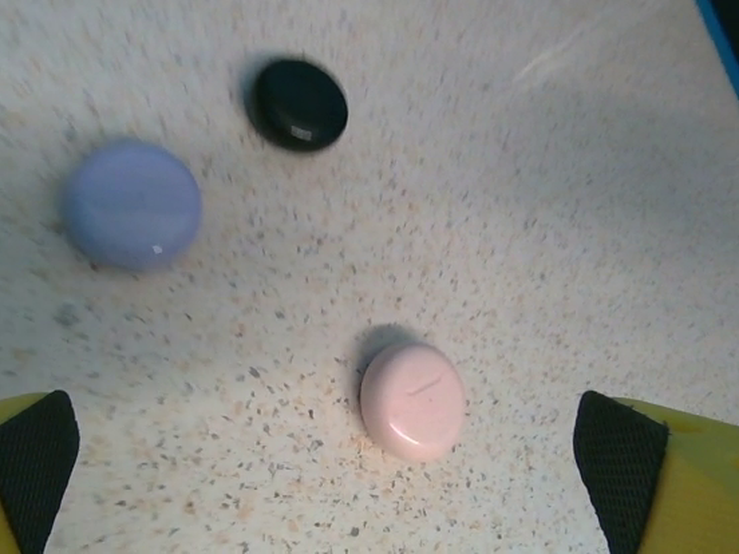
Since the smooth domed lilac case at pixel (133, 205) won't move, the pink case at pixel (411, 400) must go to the left in the image to meet it.
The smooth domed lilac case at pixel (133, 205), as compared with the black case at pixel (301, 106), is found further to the left in the image.
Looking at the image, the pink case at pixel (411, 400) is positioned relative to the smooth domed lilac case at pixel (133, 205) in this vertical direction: down.
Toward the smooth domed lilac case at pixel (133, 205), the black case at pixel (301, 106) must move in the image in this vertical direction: down.
